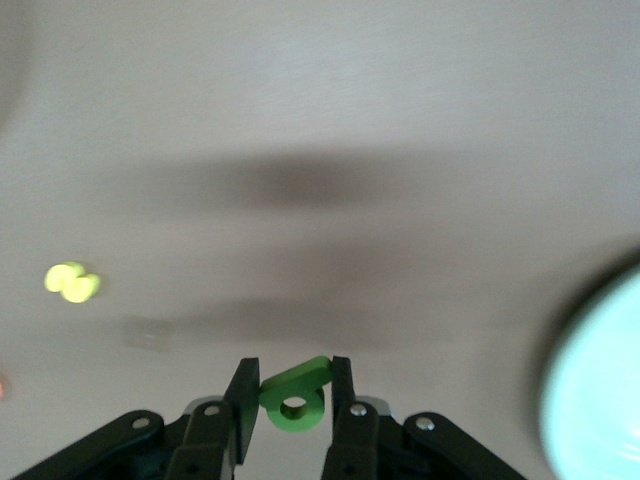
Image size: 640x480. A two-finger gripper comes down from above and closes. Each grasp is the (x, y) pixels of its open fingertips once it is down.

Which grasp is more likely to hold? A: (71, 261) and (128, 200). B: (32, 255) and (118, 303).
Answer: B

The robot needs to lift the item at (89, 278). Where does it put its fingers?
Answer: [[60, 306], [90, 255]]

